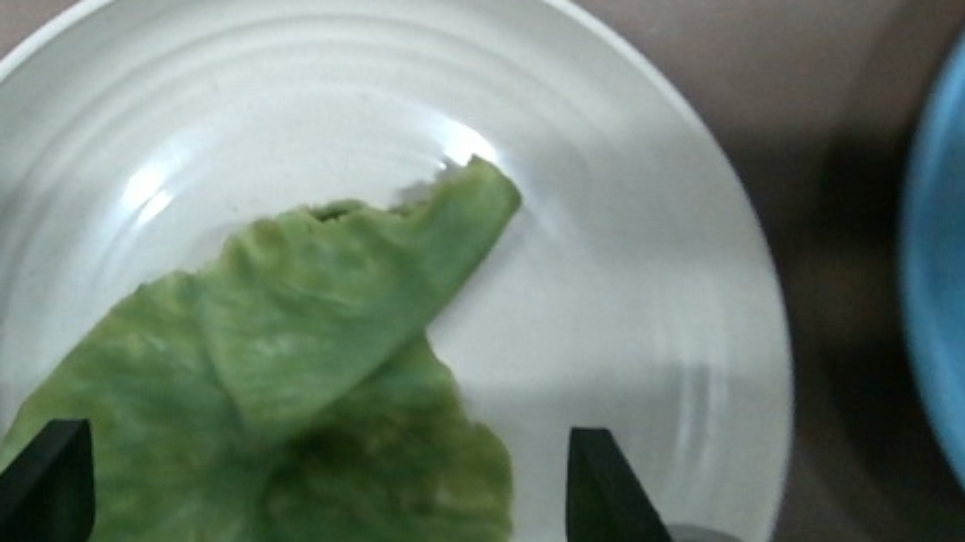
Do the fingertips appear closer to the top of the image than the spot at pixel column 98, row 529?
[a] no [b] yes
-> [b] yes
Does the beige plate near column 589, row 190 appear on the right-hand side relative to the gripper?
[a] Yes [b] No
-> [a] Yes
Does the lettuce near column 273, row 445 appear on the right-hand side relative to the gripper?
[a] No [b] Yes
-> [a] No
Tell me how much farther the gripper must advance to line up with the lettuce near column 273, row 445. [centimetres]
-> 1.3 cm.
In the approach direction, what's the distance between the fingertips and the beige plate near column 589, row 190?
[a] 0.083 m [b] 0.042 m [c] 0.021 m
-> [c] 0.021 m
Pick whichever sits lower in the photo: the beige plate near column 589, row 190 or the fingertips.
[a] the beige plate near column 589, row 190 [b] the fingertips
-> [b] the fingertips
